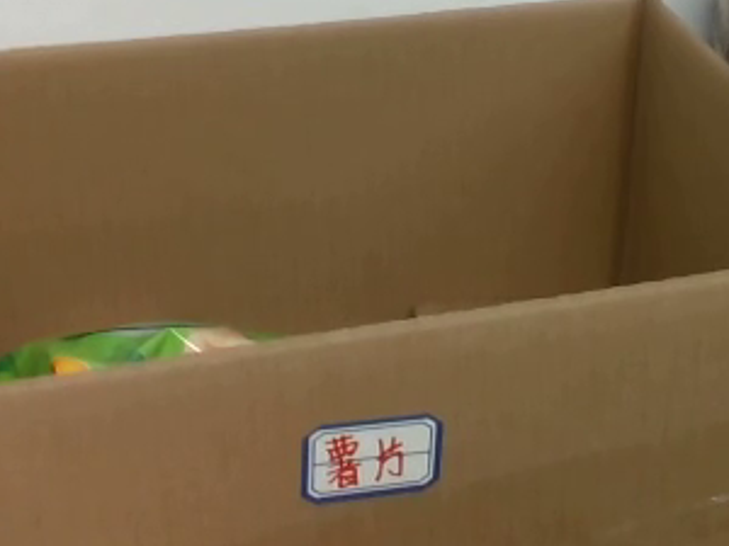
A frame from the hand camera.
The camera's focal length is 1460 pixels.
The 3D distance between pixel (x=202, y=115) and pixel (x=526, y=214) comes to 14.7 centimeters.
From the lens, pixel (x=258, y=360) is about 37.9 centimeters away.
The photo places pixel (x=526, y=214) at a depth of 62.5 centimeters.
